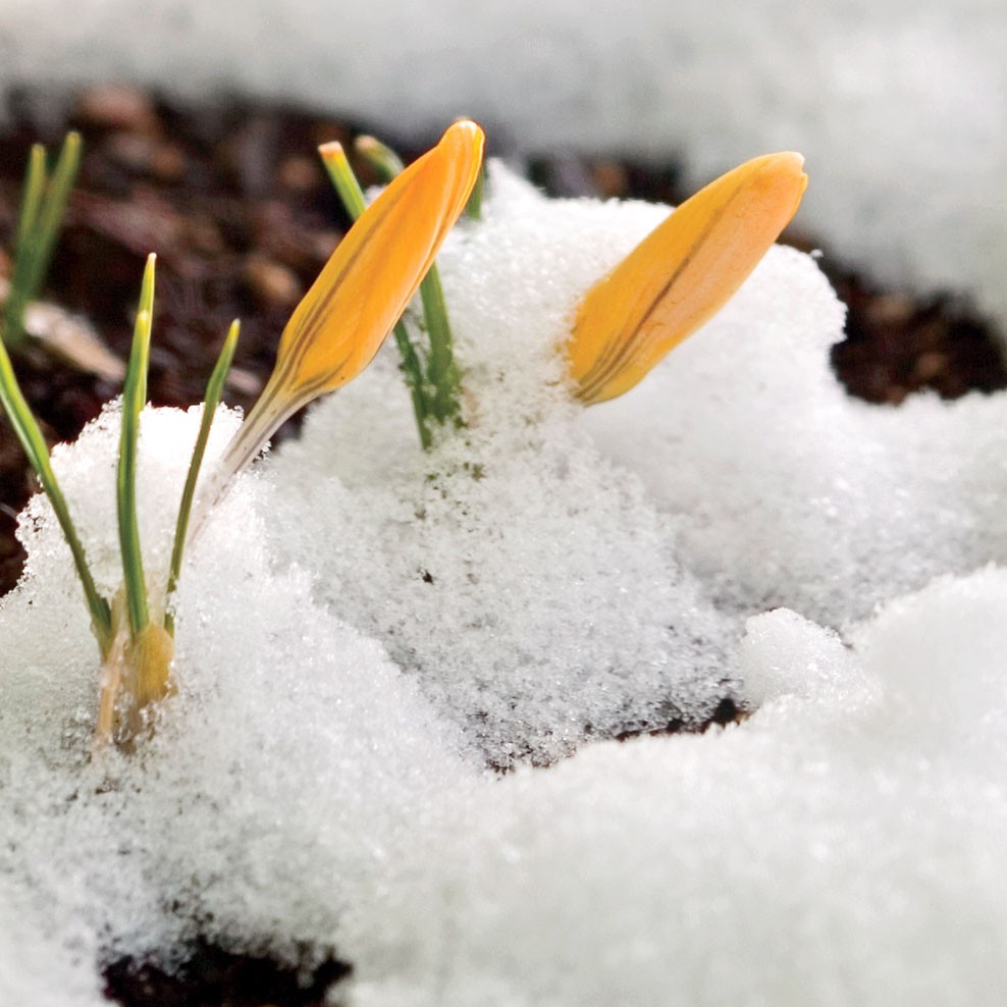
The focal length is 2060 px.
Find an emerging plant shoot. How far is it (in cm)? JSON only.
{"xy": [363, 290], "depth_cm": 23.7}
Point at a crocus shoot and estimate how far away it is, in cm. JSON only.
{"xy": [127, 608], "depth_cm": 23.8}
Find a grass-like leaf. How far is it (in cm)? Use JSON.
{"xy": [25, 438], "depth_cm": 23.4}
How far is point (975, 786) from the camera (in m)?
0.230
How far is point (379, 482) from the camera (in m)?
0.286
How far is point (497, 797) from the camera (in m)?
0.240
